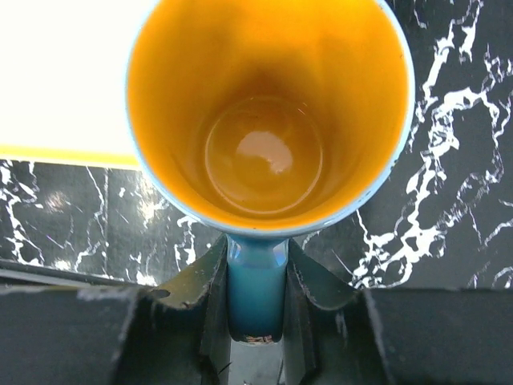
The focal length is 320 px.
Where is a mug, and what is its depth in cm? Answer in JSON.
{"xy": [269, 107], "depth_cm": 14.5}
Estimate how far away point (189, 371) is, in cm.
6.4
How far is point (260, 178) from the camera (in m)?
0.14
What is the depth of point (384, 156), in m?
0.09
